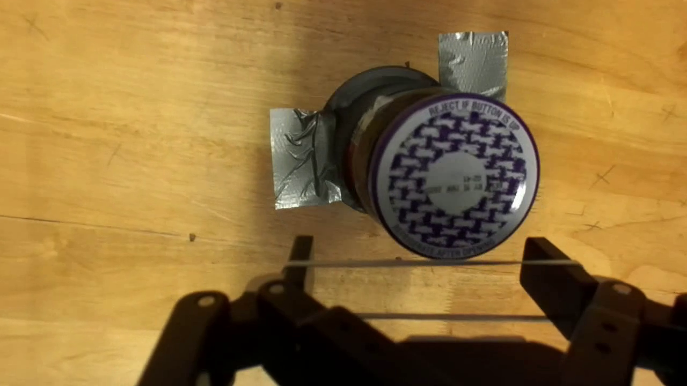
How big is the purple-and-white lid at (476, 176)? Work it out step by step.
True size: about 6.5 cm
Endpoints: (368, 176), (538, 176)
Apparent size = 538 - 368 = 170 px
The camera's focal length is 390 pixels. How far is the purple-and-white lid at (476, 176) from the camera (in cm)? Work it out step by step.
Depth = focal length * true size / apparent size = 390 * 6.5 / 170 = 14.9 cm
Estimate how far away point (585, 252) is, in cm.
30.9
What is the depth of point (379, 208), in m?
0.150
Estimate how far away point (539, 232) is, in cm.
30.3
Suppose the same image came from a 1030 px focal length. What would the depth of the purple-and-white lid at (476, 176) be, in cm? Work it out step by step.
Depth = focal length * true size / apparent size = 1030 * 6.5 / 170 = 39.4 cm
